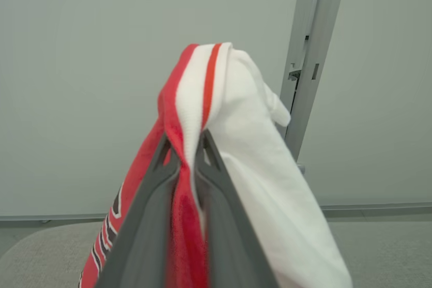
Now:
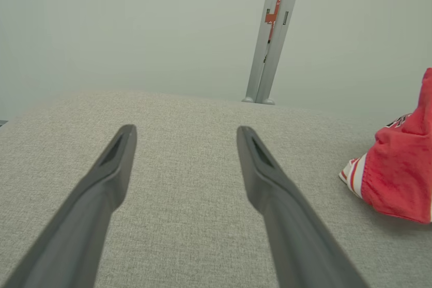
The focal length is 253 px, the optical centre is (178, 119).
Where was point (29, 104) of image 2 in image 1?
[1, 197]
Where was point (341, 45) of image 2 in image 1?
[387, 96]
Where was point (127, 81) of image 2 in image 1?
[118, 162]
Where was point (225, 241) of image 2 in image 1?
out of view
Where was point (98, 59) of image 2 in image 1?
[77, 143]
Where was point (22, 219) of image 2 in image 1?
out of view
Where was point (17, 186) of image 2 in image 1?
out of view
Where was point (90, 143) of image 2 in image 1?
out of view
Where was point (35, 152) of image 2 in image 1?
out of view
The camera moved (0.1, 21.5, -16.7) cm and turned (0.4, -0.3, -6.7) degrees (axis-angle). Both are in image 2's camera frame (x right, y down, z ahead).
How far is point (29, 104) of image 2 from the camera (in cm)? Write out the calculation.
Match in image 1: (1, 197)
Lens distortion: too large to triangulate
Depth by eye ≈ 85.1 cm
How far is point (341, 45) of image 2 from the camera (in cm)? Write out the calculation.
Match in image 1: (387, 96)
Lens distortion: too large to triangulate
Depth by eye ≈ 70.0 cm
